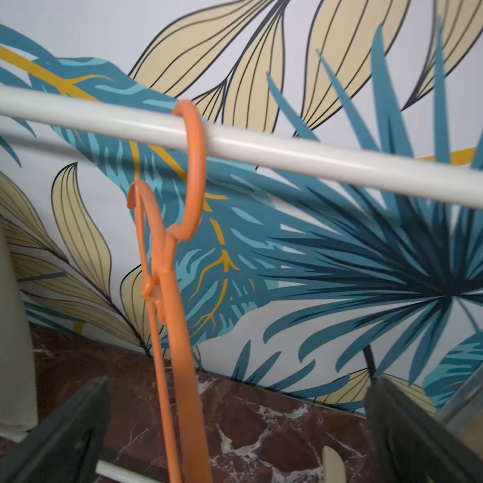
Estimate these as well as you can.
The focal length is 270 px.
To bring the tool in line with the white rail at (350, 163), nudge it right.
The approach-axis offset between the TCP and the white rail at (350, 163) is 40 millimetres.
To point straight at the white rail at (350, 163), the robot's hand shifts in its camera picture up.
